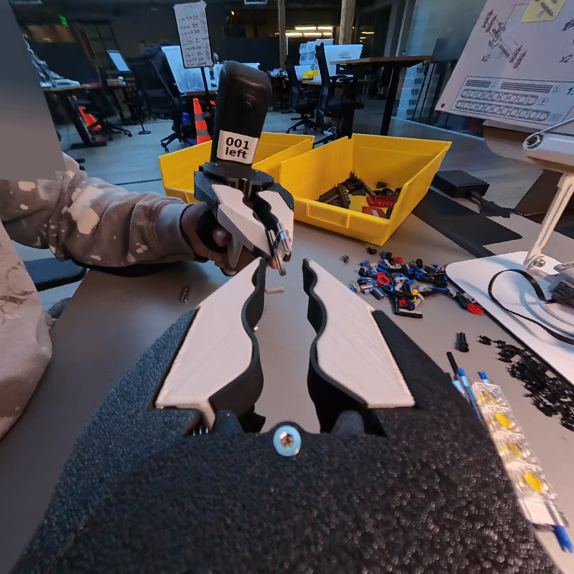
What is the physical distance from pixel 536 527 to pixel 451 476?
17.1 centimetres

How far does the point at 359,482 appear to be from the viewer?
0.151 ft

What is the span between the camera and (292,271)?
0.355 metres

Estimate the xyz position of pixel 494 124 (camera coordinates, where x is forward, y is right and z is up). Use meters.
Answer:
(0.254, 0.219, 0.172)

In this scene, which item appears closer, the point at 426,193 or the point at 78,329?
the point at 78,329

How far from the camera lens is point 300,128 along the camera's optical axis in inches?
171.89

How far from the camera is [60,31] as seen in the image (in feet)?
14.595

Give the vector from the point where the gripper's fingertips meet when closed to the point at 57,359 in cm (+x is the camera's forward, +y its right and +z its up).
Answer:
(10.3, -24.4, -9.1)

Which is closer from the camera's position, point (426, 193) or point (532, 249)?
point (532, 249)

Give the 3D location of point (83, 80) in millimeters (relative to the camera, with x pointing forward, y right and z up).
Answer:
(3888, -3289, 3333)

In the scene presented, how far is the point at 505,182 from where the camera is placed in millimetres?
2345

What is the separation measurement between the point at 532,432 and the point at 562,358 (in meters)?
0.093

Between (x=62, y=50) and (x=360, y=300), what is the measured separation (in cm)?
646.5

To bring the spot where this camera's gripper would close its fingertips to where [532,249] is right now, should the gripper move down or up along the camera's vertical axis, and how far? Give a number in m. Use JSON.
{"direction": "up", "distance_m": 0.032}

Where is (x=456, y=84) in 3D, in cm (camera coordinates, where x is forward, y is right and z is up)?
(26.1, 18.4, 21.9)

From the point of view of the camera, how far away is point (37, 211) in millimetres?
298

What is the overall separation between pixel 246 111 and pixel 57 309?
0.387m

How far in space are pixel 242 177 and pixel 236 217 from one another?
7.6cm

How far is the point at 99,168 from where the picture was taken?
10.359 ft

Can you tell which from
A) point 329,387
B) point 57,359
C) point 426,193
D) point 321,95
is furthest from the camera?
point 321,95

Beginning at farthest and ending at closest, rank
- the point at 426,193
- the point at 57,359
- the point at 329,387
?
the point at 426,193 → the point at 57,359 → the point at 329,387

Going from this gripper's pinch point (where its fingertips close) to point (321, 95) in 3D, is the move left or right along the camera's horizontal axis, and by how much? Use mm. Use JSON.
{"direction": "right", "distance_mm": 432}

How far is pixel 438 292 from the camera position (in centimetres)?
30.6

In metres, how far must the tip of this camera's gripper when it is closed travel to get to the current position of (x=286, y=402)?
0.132

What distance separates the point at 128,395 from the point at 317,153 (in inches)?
20.50

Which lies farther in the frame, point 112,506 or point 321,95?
point 321,95

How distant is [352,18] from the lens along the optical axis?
4094 millimetres
